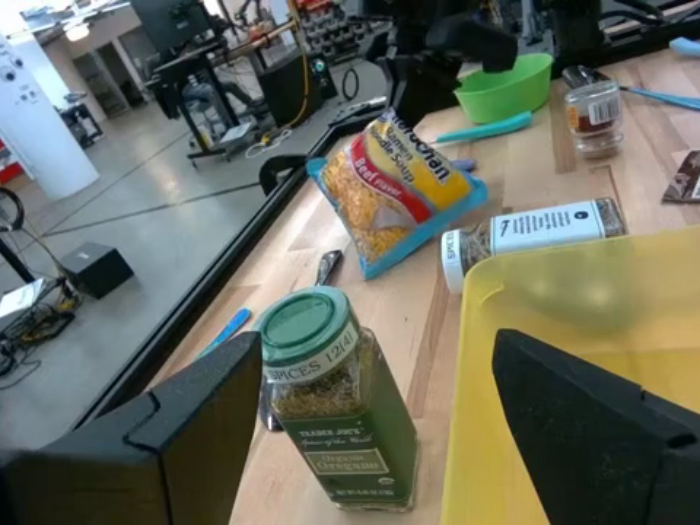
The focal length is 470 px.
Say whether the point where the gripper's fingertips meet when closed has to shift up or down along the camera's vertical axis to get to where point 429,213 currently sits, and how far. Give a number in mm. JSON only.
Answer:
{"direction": "up", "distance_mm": 62}

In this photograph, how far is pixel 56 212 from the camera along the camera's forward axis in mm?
4944

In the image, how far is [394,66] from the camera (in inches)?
16.57

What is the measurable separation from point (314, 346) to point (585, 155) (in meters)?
0.354

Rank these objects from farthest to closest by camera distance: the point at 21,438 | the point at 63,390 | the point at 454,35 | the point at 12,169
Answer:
the point at 12,169 > the point at 63,390 > the point at 21,438 > the point at 454,35

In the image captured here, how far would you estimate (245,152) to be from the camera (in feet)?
14.995

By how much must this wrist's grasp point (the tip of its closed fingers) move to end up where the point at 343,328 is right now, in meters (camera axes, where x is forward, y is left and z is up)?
(0.080, 0.009, -0.006)

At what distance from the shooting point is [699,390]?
0.220 meters

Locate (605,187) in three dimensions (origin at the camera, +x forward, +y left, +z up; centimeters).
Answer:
(38.6, -20.6, 6.0)

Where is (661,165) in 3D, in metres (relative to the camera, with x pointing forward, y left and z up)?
(0.383, -0.248, 0.077)

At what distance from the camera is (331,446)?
206 millimetres

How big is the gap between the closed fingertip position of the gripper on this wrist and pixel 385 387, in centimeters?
10.9

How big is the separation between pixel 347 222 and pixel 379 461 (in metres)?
0.247

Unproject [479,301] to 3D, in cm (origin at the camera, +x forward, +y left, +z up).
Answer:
(23.8, -6.4, -1.9)

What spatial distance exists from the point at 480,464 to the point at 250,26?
5.159 metres

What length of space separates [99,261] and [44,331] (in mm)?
532

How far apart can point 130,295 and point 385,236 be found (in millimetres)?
2827

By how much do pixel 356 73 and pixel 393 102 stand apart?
4958 millimetres

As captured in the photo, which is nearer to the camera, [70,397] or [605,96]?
[605,96]

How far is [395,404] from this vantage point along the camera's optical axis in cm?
22.2

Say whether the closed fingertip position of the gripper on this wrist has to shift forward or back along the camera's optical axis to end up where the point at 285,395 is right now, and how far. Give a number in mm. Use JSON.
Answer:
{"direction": "forward", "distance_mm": 88}

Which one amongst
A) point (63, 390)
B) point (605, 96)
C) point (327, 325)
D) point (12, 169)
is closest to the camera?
point (327, 325)

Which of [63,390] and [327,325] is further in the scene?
[63,390]

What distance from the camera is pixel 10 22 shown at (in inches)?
184.94

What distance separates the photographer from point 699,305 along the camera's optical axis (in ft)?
0.757

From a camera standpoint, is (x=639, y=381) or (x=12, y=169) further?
(x=12, y=169)

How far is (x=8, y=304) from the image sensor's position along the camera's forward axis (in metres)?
2.992
